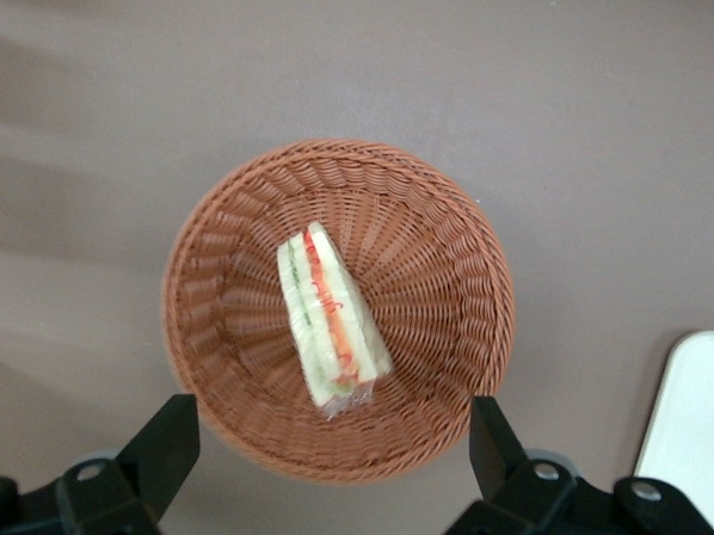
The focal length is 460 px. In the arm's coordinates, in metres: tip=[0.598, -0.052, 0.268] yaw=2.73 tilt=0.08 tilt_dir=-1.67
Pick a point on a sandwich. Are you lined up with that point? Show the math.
Sandwich: pixel (331, 321)
Where the gripper would land: (361, 300)
Error right in the picture ≈ -0.022 m
Error up in the picture ≈ -0.012 m
Picture right, in the arm's axes = (cos(yaw), sin(yaw)) = (cos(2.73), sin(2.73)) = (-0.916, 0.400)
Picture up, in the arm's axes = (-sin(yaw), cos(yaw)) = (-0.400, -0.916)
Move = error right × picture right + error up × picture up = -0.022 × (-0.916, 0.400) + (-0.012) × (-0.400, -0.916) = (0.025, 0.002) m
New position = tip + move = (0.598, -0.052) + (0.025, 0.002) = (0.623, -0.050) m
Distance to move = √(0.025² + 0.002²) = 0.025 m
Lined up (within 0.02 m)? 0.025 ≥ 0.02, so no
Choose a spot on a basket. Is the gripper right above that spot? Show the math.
Basket: pixel (453, 272)
Where the gripper would land: (361, 300)
Error right in the picture ≈ 0.079 m
Error up in the picture ≈ 0.013 m
Picture right, in the arm's axes = (cos(yaw), sin(yaw)) = (cos(2.73), sin(2.73)) = (-0.916, 0.400)
Picture up, in the arm's axes = (-sin(yaw), cos(yaw)) = (-0.400, -0.916)
Move = error right × picture right + error up × picture up = 0.079 × (-0.916, 0.400) + 0.013 × (-0.400, -0.916) = (-0.078, 0.020) m
New position = tip + move = (0.598, -0.052) + (-0.078, 0.020) = (0.520, -0.032) m
Distance to move = √((-0.078)² + 0.020²) = 0.081 m
Lined up (within 0.02 m)? 0.081 ≥ 0.02, so no
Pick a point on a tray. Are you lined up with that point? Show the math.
Tray: pixel (703, 434)
Where the gripper would land: (361, 300)
Error right in the picture ≈ 0.323 m
Error up in the picture ≈ -0.147 m
Picture right, in the arm's axes = (cos(yaw), sin(yaw)) = (cos(2.73), sin(2.73)) = (-0.916, 0.400)
Picture up, in the arm's axes = (-sin(yaw), cos(yaw)) = (-0.400, -0.916)
Move = error right × picture right + error up × picture up = 0.323 × (-0.916, 0.400) + (-0.147) × (-0.400, -0.916) = (-0.237, 0.264) m
New position = tip + move = (0.598, -0.052) + (-0.237, 0.264) = (0.361, 0.212) m
Distance to move = √((-0.237)² + 0.264²) = 0.355 m
Lined up (within 0.02 m)? 0.355 ≥ 0.02, so no
